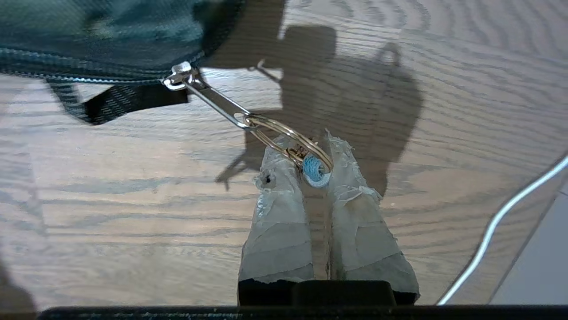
[request] What's the camera depth reading for the surface at (310, 60) (mm)? Roughly is fine. Answer in a sentence.
[reply] The depth is 257 millimetres.
[request] How far does the surface at (310, 60) sit from the surface at (33, 263) (mm)? Roughly is fine. Answer in a sentence.
[reply] The distance is about 363 millimetres.
[request] Give me the range from the camera to the surface at (410, 76). In mm, please. Roughly is fine. Answer in a sentence.
[reply] The depth is 273 millimetres.
